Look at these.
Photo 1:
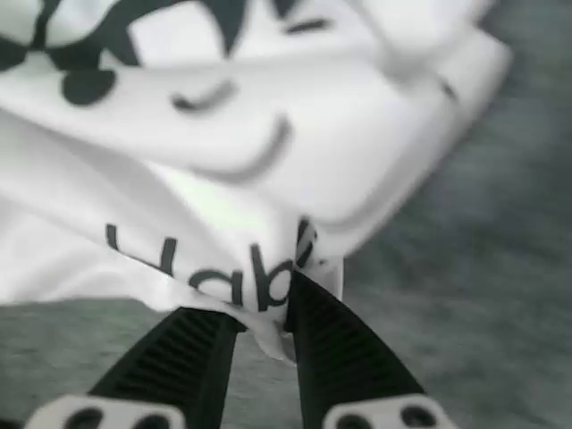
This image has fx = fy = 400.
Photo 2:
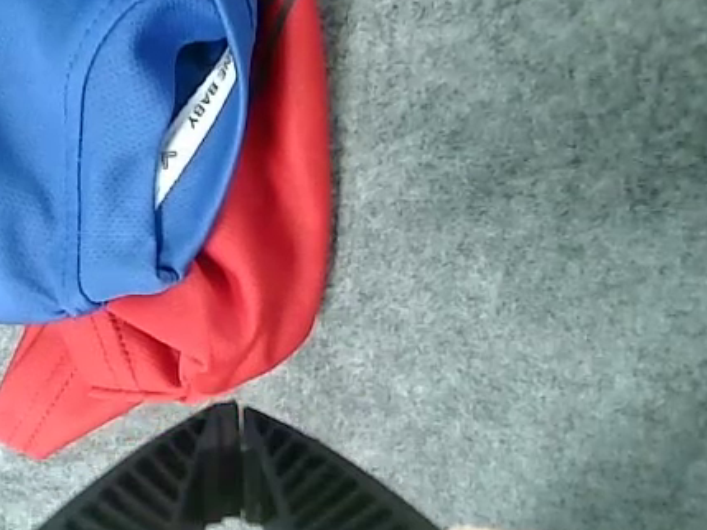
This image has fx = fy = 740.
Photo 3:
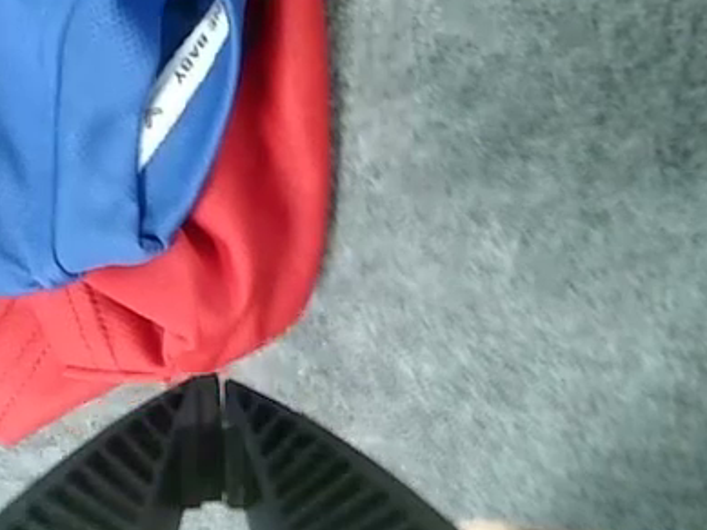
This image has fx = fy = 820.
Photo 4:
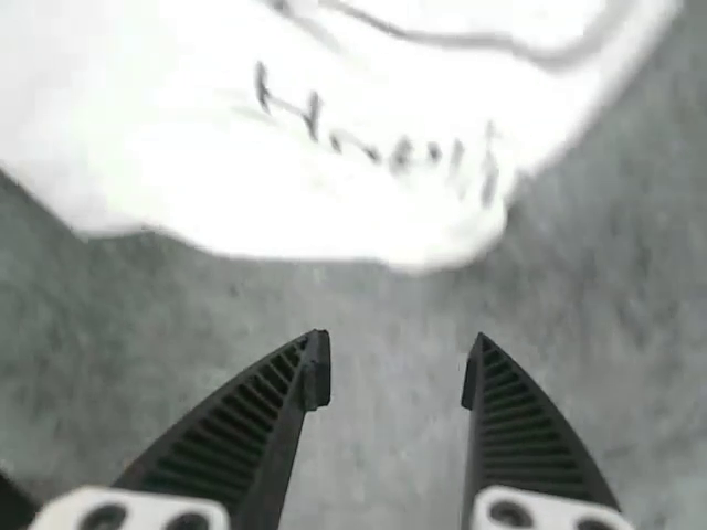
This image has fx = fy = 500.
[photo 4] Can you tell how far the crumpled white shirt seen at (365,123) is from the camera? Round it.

roughly 0.15 m

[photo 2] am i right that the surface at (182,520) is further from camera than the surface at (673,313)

no

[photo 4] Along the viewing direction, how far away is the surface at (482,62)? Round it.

roughly 0.14 m

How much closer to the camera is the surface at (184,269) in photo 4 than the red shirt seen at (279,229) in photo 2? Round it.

0.03 m

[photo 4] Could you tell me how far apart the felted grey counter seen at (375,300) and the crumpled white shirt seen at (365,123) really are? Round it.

roughly 0.06 m

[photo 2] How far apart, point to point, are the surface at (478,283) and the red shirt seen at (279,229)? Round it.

roughly 0.06 m

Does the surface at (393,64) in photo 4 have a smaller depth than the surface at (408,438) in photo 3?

yes

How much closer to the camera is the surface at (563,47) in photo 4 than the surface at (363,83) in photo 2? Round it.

0.08 m

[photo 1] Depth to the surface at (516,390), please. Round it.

roughly 0.18 m

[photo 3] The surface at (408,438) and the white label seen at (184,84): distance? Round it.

roughly 0.11 m

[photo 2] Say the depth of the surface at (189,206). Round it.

roughly 0.18 m

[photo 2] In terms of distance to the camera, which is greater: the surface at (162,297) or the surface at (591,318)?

the surface at (591,318)

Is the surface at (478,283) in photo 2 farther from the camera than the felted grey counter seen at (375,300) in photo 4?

yes

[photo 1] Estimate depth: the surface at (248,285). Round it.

roughly 0.12 m

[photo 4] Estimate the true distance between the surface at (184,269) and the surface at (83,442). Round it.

roughly 0.10 m

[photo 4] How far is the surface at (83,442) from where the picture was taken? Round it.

roughly 0.21 m

